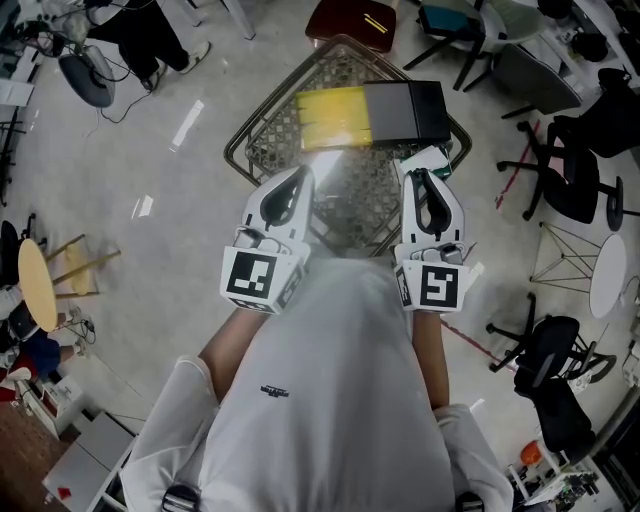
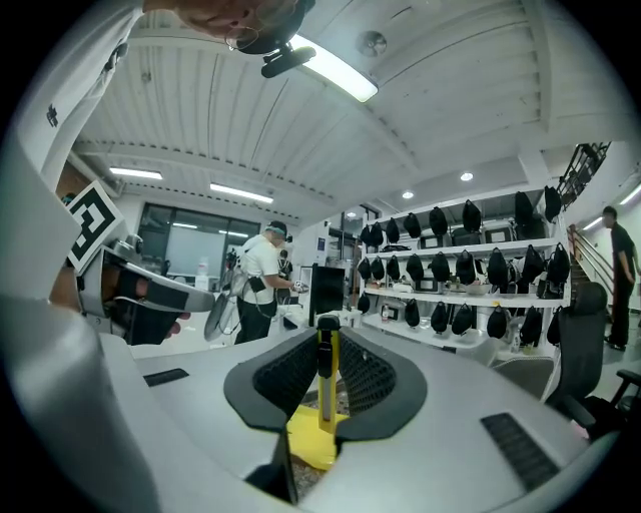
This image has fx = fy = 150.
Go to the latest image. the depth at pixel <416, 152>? 5.5 feet
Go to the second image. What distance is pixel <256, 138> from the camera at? 5.5 feet
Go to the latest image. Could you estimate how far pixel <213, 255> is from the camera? 12.2 feet
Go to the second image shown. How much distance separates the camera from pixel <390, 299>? 5.6 feet
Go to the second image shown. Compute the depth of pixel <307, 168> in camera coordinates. 7.7 feet
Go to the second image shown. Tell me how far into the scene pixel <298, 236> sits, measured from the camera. 16.2 feet
